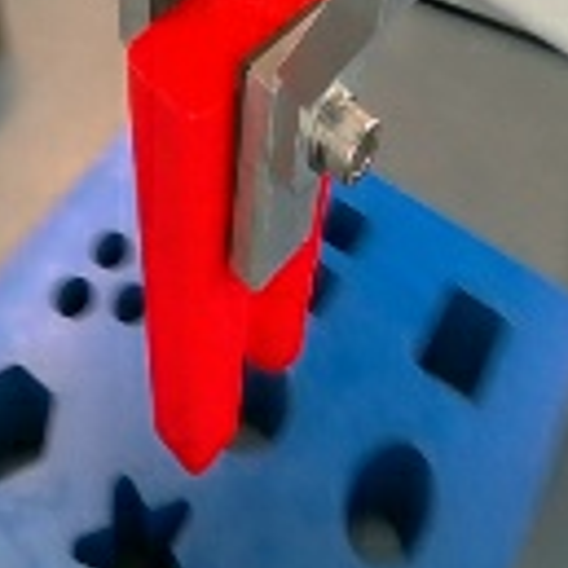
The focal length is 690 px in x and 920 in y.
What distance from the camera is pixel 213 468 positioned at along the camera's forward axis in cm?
26.6

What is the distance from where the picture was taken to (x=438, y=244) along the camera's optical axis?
1.111ft

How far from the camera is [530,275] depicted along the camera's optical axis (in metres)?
0.335

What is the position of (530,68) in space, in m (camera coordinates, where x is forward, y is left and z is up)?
(0.499, -0.163, 0.108)

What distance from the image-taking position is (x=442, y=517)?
0.882 ft

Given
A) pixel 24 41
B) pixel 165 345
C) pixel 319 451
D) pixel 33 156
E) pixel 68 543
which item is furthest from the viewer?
pixel 24 41

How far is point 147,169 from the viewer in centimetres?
13.0

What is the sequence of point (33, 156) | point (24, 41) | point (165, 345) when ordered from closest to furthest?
point (165, 345), point (33, 156), point (24, 41)

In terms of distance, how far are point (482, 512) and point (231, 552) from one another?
0.096 m

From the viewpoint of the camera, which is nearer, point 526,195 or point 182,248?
point 182,248

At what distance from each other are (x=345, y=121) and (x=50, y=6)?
437 millimetres

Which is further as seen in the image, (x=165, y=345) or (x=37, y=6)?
(x=37, y=6)

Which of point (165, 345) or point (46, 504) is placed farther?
point (46, 504)

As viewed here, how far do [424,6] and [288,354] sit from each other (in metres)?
0.374

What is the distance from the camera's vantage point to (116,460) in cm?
26.3

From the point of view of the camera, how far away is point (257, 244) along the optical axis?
13.2 centimetres

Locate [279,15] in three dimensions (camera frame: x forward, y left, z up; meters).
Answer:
(0.132, 0.001, 0.037)

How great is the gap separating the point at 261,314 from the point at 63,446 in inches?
4.60

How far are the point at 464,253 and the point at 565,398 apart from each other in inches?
2.61

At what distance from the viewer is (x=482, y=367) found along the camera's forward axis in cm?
33.5

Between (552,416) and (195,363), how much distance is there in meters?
0.191

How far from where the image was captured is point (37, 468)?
256 mm

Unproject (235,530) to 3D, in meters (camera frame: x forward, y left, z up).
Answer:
(0.255, 0.018, -0.069)
